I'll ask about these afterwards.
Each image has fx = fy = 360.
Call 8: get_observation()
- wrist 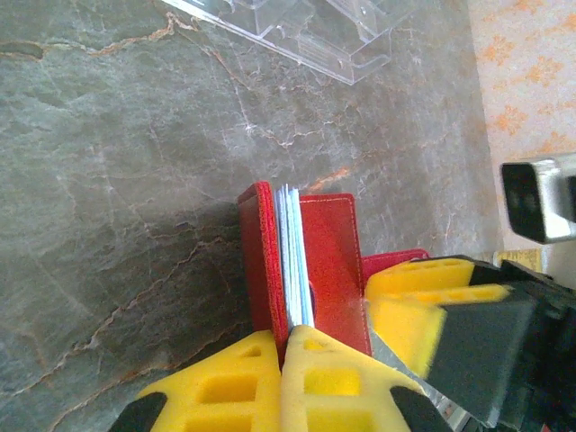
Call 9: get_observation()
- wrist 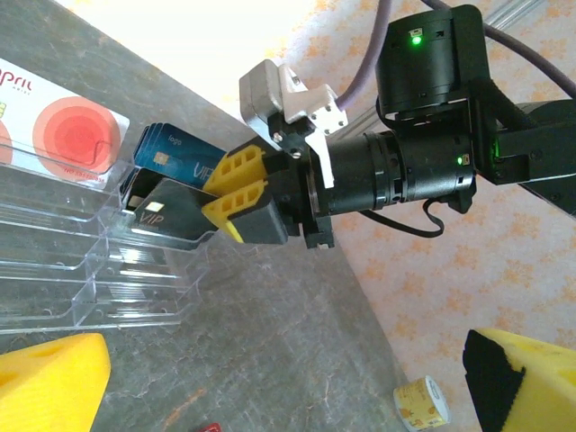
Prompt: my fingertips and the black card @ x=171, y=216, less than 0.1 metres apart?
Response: No.

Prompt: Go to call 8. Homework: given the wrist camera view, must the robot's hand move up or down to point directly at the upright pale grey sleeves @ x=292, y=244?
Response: Up.

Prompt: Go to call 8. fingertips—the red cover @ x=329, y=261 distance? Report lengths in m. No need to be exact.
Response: 0.10 metres.

